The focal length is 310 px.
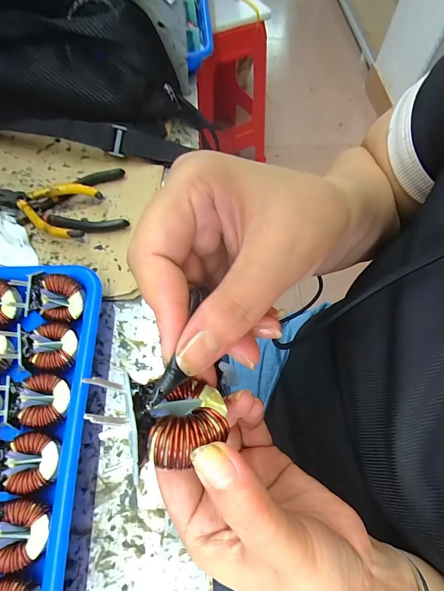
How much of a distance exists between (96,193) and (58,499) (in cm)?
28.8

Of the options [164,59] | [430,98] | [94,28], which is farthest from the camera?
[164,59]

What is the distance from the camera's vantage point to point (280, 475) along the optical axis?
6.18 inches

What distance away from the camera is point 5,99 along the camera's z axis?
393 millimetres

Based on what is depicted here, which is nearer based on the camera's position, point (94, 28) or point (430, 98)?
point (430, 98)

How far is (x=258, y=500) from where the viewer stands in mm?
96

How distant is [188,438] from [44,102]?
1.394 ft

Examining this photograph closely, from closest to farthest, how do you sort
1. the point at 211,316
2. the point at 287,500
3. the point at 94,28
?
the point at 211,316 → the point at 287,500 → the point at 94,28

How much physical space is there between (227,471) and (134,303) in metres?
0.217

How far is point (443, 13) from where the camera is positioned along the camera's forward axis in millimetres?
1618

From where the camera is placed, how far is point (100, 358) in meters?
0.262

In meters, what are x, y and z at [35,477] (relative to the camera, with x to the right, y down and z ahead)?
(-0.127, 0.127, 0.189)

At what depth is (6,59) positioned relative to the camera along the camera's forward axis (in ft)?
1.267

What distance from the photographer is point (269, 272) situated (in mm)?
120

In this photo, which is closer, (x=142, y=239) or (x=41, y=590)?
(x=142, y=239)

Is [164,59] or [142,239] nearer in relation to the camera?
[142,239]

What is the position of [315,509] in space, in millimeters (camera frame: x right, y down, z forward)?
(50, 115, 141)

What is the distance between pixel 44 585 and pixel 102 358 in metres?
0.160

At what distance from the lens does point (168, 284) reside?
0.115 m

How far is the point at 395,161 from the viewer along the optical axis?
25.8 centimetres

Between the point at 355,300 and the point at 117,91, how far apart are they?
36.2 cm

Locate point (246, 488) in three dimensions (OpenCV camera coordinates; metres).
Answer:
(0.009, 0.070, 0.097)

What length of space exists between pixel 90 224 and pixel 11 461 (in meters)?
0.227
